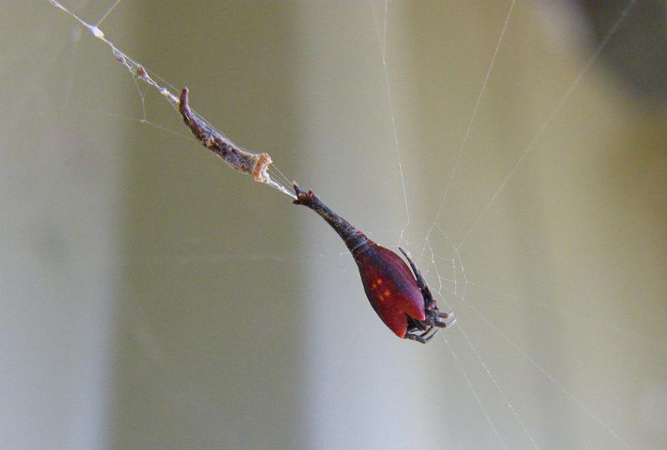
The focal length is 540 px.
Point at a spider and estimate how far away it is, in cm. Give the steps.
Pixel: (386, 279)
Edge pixels: (294, 182), (434, 334)
Size in pixels = √((434 − 294)² + (334 − 182)²) = 207 px
True size ≈ 1.9 cm
Distance = focal length × true size / size in pixels = 540 × 1.9 / 207 = 5.0 cm
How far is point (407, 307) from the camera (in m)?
0.050
